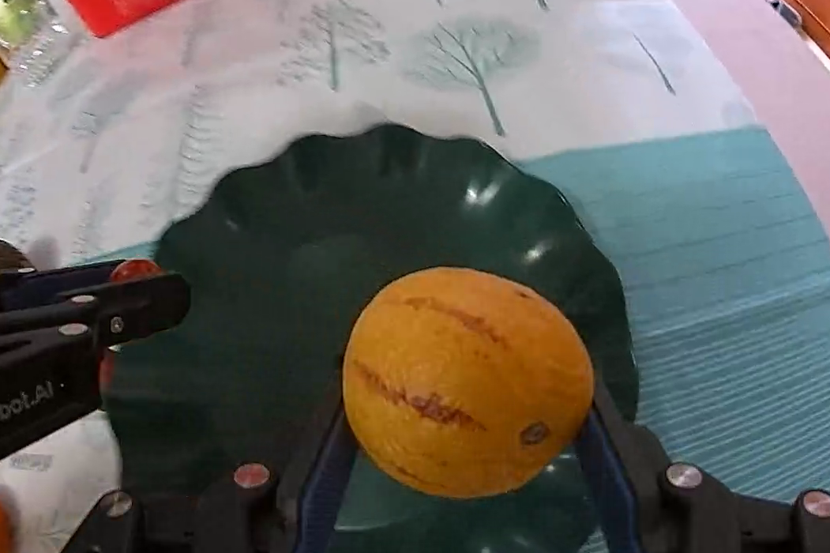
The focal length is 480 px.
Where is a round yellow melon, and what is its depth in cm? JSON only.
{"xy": [466, 377], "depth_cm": 8.1}
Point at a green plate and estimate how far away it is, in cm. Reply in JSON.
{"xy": [295, 242], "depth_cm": 23.1}
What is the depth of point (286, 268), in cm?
22.5
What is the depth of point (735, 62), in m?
0.29
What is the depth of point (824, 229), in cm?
22.2
